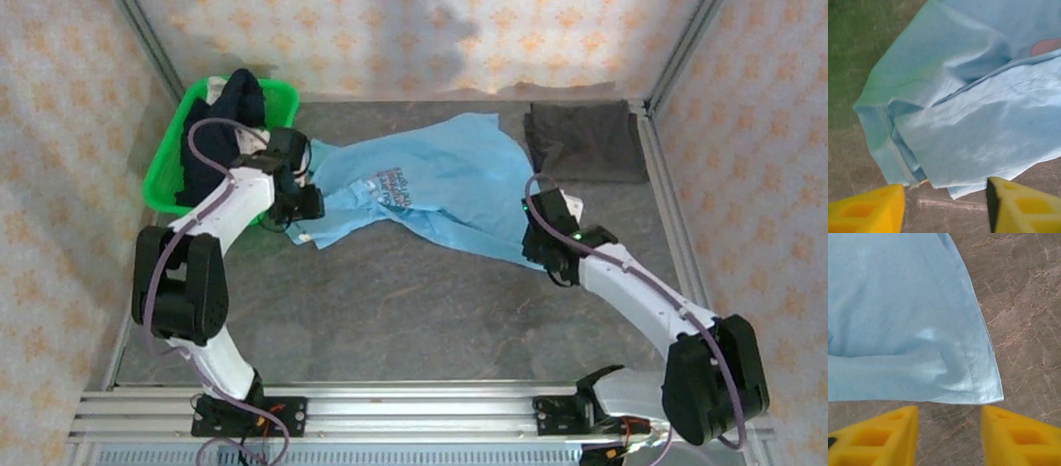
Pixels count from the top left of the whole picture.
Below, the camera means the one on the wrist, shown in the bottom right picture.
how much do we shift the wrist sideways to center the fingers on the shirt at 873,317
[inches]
left 2.8 inches

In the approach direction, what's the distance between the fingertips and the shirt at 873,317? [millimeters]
112 millimeters

